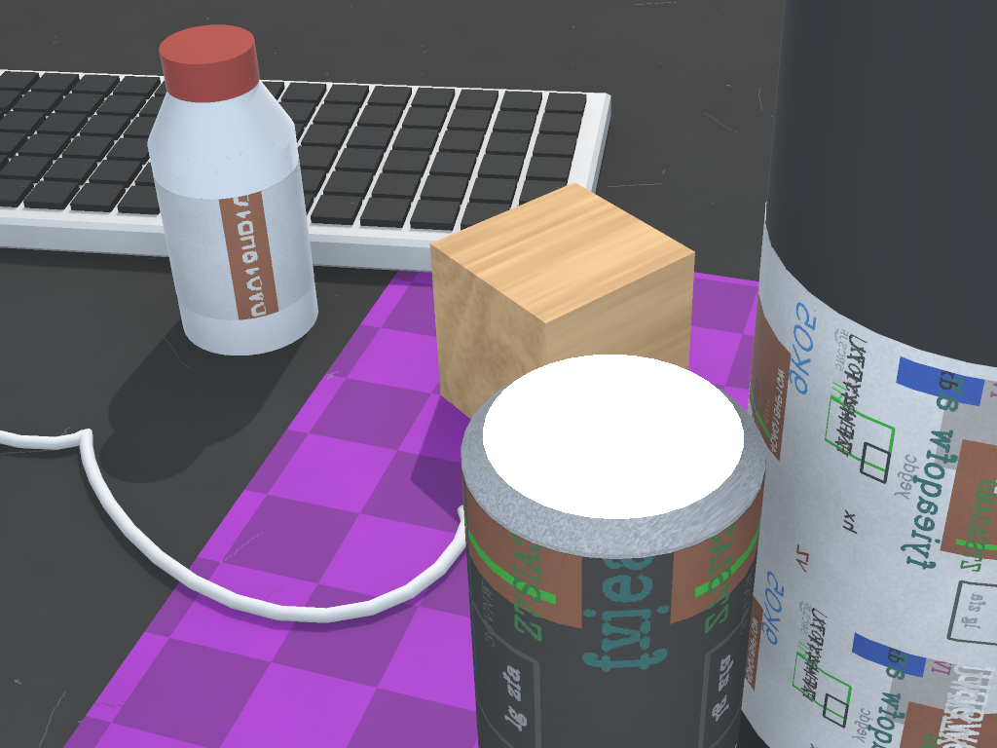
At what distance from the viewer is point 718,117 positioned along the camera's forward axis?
636 mm

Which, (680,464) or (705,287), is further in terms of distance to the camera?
(705,287)

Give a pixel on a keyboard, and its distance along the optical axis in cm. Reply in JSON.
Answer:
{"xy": [351, 158], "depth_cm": 58.0}

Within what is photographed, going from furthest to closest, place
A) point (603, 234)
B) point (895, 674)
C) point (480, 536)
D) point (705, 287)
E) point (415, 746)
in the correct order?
point (705, 287)
point (603, 234)
point (415, 746)
point (895, 674)
point (480, 536)

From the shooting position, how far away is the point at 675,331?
0.45m

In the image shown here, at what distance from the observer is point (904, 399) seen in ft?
0.79

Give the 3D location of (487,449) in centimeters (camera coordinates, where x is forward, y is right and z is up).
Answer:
(24.9, -0.2, -1.3)

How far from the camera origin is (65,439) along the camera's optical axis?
1.520 ft

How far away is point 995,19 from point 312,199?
1.261 ft

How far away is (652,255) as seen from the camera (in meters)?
0.44

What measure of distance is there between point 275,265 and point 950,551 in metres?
0.29

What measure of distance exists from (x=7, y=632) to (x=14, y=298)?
173mm

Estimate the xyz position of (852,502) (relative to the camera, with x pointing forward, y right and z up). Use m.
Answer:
(0.259, 0.063, -0.023)

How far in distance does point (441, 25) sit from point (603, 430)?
0.51 metres

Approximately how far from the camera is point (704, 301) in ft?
1.71

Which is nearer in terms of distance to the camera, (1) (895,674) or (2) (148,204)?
(1) (895,674)

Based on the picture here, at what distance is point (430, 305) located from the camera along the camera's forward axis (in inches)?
20.66

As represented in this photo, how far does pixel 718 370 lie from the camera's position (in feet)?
1.60
